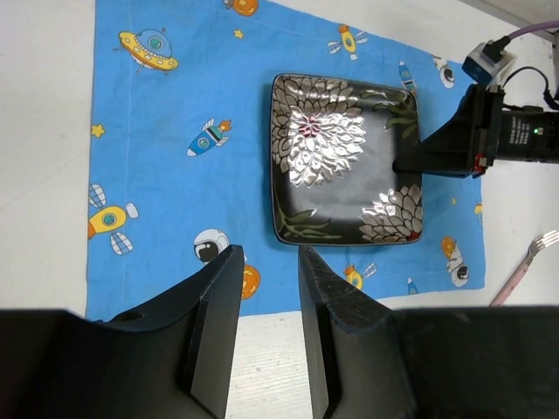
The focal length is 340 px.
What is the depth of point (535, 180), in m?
0.630
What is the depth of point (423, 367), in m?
0.031
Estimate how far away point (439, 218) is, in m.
0.492
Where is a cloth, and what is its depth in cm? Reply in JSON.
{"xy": [169, 202], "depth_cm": 32.8}
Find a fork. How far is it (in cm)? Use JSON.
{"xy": [542, 242], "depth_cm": 62.6}
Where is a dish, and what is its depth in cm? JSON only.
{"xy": [341, 131], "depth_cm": 40.4}
